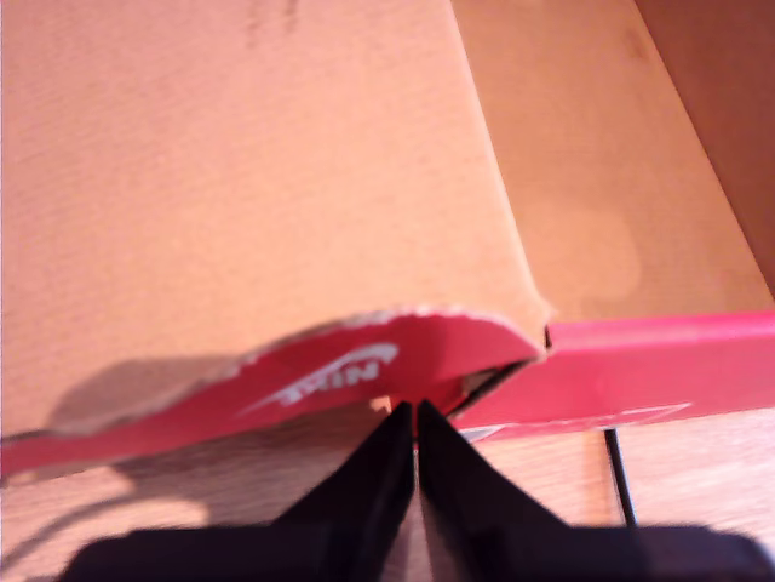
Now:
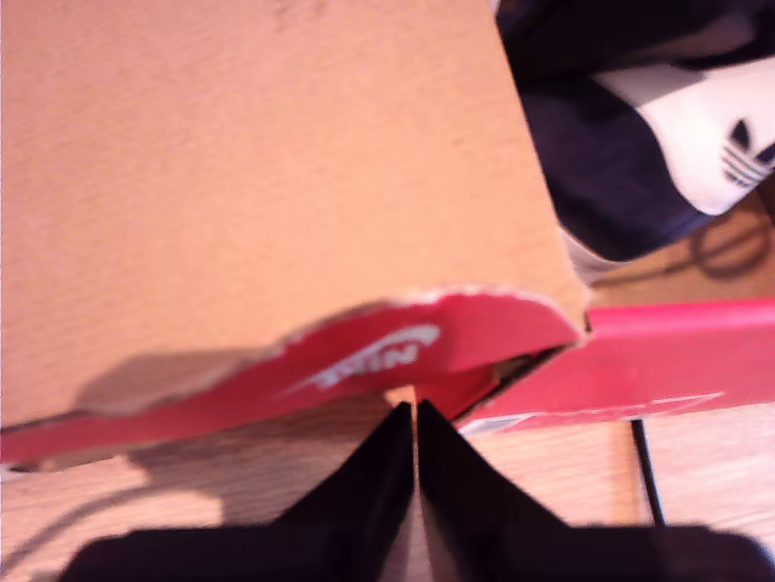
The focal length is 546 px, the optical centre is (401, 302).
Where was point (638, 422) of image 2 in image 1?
[612, 431]
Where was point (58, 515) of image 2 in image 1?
[31, 530]
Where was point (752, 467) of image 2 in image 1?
[723, 475]
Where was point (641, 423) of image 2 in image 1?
[614, 433]
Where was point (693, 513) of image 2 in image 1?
[666, 520]
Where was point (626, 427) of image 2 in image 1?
[600, 436]
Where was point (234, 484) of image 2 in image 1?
[210, 496]
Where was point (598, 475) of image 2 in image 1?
[573, 484]
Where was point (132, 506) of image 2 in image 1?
[106, 519]
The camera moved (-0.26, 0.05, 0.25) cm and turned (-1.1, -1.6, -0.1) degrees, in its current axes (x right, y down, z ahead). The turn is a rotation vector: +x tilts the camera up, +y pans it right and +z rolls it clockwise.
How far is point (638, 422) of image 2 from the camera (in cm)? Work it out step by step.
Match in image 1: (612, 431)
Lens distortion: small
With the camera's turn undone = (612, 431) rotated by (1.1, 1.6, 0.1) degrees = (629, 422)
Parallax in x = 629 − 638 = -9 px, too small to triangulate
Depth ≈ 22.4 cm
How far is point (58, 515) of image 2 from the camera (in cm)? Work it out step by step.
Match in image 1: (31, 530)
Lens distortion: small
With the camera's turn undone = (31, 530) rotated by (1.1, 1.6, 0.1) degrees = (55, 513)
Parallax in x = 55 − 58 = -3 px, too small to triangulate
Depth ≈ 16.6 cm
